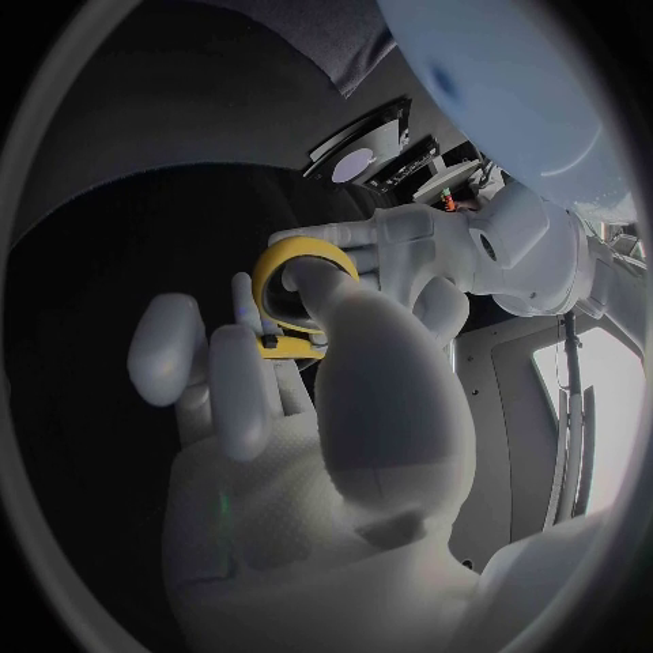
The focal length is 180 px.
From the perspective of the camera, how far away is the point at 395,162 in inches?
13.90

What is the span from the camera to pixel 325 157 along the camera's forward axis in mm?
236

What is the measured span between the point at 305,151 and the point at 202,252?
276 millimetres

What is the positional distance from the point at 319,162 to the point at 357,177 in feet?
0.453

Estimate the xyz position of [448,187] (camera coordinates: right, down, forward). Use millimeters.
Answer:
(1003, -880, 1086)

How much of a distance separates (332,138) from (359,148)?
6.0 cm

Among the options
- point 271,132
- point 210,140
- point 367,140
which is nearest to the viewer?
point 210,140

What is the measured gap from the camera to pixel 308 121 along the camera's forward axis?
163mm

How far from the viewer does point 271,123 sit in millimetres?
140

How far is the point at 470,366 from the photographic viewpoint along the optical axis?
179.2 cm

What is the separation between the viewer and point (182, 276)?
0.308 m

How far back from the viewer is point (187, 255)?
0.311 meters

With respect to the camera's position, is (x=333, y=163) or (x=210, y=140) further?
(x=333, y=163)

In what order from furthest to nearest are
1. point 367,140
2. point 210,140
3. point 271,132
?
point 367,140
point 271,132
point 210,140

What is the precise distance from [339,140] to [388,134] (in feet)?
0.277

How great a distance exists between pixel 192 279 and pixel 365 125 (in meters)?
0.383

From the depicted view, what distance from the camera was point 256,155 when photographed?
6.75 inches

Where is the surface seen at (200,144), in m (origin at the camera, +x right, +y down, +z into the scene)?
(-0.110, -0.132, 0.114)

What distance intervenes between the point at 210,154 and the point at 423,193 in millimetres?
1398

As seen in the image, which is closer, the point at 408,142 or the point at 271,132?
the point at 271,132

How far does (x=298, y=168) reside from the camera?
0.793ft

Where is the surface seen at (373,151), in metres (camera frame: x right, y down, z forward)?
(0.092, -0.247, 0.261)

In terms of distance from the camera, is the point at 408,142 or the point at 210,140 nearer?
the point at 210,140
